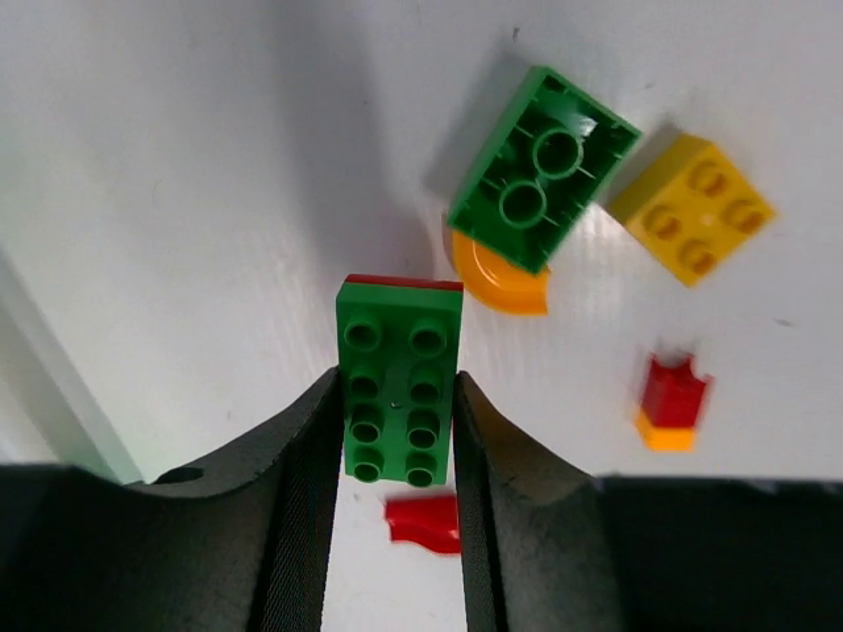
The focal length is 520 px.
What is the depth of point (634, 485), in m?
0.034
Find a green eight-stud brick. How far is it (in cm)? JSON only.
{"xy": [399, 340], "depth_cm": 13.0}
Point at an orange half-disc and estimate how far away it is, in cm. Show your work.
Position in the image: (503, 287)
Opposite edges: (453, 261), (547, 299)
Span in pixels = sqrt((547 - 453)^2 + (299 - 261)^2) = 101 px
Physical span ≈ 3.5 cm
Depth = focal length * physical span / span in pixels = 520 * 3.5 / 101 = 18.0 cm
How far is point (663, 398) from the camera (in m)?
0.181
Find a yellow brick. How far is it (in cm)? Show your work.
Position in the image: (693, 210)
Opposite edges: (649, 165), (733, 251)
Span in pixels = sqrt((733 - 649)^2 + (251 - 165)^2) = 120 px
Physical span ≈ 3.5 cm
Depth = focal length * physical span / span in pixels = 520 * 3.5 / 120 = 15.2 cm
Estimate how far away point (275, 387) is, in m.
0.197
